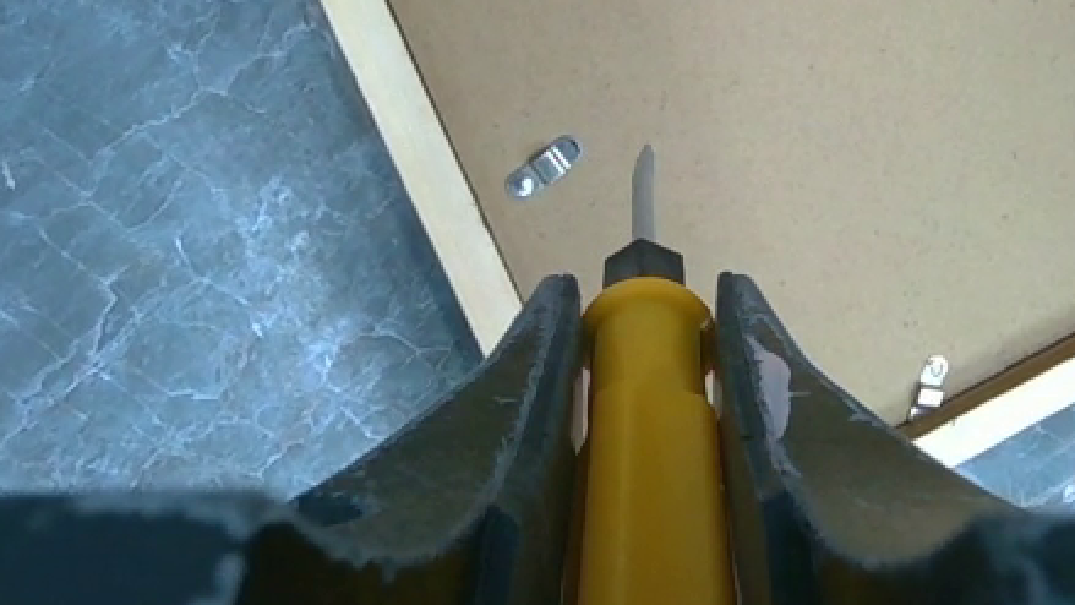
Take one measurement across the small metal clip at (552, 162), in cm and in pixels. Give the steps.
True size ≈ 2.3 cm
Opposite edges: (507, 192), (579, 145)
Size in the image = √((579 − 507)² + (192 − 145)²) = 86 px
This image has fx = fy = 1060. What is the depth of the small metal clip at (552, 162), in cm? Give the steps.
Depth = focal length × true size / size in the image = 1060 × 2.3 / 86 = 28.3 cm
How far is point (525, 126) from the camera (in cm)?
28.5
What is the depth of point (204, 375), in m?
0.284
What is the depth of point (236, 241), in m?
0.281
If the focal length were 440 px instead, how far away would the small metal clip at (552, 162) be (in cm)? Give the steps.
Depth = focal length × true size / size in the image = 440 × 2.3 / 86 = 11.8 cm
